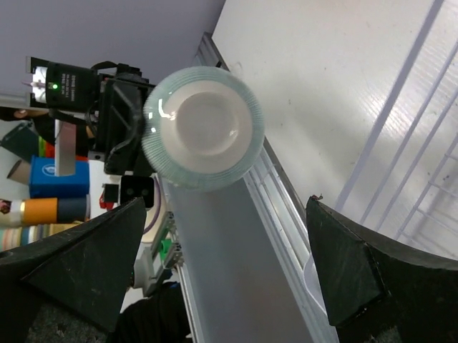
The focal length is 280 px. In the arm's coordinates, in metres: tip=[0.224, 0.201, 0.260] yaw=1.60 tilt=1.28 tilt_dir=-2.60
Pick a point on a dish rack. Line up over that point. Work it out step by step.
Dish rack: pixel (399, 192)
Going straight down, the gripper lands at: (446, 203)
Gap right in the picture ≈ -0.038 m
Gap up in the picture ≈ 0.012 m
Picture right, in the arm's axes = (cos(yaw), sin(yaw)) = (cos(1.60), sin(1.60)) = (-0.029, 1.000)
Picture up, in the arm's axes = (-sin(yaw), cos(yaw)) = (-1.000, -0.029)
Move = gap right · picture right + gap up · picture up = -0.038 · (-0.029, 1.000) + 0.012 · (-1.000, -0.029) = (-0.011, -0.038) m
Goal = tip + move = (0.224, 0.201) + (-0.011, -0.038) = (0.213, 0.163) m
Distance to move = √((-0.011)² + (-0.038)²) = 0.040 m
Lined up already (within 0.02 m)? 0.040 ≥ 0.02, so no
